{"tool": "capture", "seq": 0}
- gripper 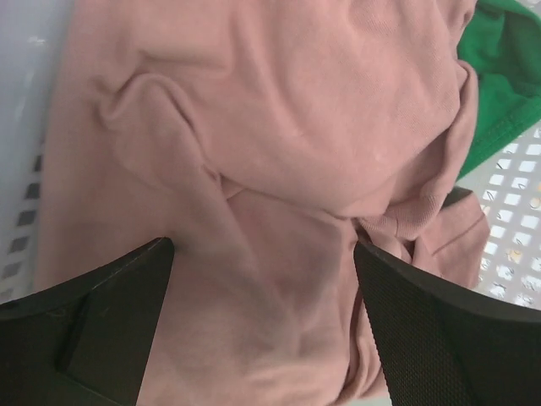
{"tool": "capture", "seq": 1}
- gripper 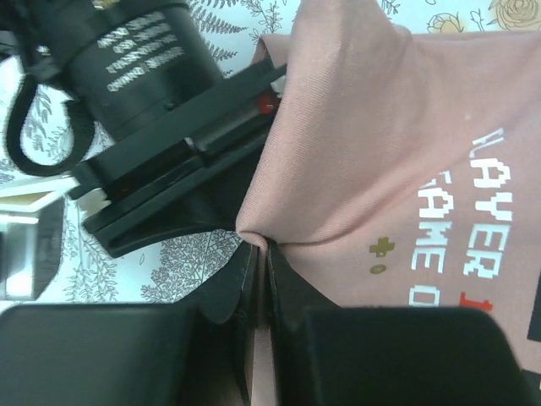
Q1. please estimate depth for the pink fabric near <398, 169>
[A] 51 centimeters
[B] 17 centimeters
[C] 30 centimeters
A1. B

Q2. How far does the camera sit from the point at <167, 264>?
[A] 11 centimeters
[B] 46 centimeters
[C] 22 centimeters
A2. C

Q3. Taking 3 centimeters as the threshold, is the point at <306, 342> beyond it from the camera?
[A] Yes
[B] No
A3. A

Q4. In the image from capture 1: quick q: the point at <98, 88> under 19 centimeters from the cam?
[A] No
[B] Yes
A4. B

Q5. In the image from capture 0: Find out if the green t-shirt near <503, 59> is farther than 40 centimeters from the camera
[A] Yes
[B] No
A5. B

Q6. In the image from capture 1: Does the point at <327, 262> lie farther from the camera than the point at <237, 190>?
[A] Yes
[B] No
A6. A

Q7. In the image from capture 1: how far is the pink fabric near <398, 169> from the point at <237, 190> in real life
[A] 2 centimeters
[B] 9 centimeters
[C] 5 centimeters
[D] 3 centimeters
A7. B

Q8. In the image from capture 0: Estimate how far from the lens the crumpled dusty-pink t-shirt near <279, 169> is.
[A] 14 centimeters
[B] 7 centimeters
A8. A

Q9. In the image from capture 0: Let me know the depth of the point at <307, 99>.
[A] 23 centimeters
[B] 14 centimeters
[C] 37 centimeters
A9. B

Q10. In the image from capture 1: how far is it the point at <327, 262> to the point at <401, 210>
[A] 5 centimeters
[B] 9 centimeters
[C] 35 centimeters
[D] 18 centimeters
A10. A

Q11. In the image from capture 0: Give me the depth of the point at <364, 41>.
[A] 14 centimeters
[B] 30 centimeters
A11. A

